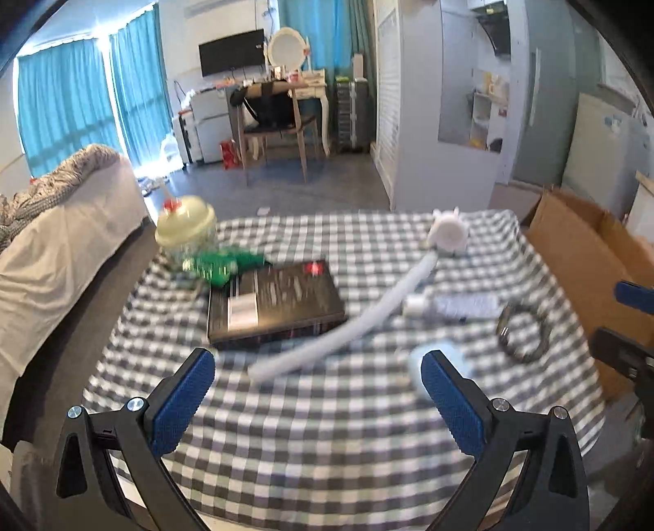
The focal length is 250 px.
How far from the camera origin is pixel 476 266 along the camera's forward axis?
0.861 ft

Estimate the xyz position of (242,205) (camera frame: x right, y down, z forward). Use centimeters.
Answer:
(-48.2, -47.5, 151.8)

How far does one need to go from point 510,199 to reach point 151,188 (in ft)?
10.069

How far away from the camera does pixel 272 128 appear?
1382mm

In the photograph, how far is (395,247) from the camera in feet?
0.974

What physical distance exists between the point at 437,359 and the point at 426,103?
123.1 centimetres

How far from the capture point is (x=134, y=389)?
0.175 m

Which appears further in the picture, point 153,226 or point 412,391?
point 153,226

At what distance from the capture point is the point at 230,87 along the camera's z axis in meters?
1.812

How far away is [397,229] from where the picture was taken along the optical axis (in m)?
0.320

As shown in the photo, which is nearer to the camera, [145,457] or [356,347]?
[145,457]

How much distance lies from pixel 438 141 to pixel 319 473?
1.325 meters

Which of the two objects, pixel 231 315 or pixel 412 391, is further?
pixel 231 315

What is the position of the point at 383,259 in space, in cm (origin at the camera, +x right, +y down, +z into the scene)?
(7.5, -2.3, 28.3)

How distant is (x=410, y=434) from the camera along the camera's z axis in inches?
5.63

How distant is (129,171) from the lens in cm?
116.6

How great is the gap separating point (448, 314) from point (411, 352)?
0.055 meters

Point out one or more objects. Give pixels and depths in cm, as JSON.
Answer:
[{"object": "counter", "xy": [327, 429], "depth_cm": 15.4}]
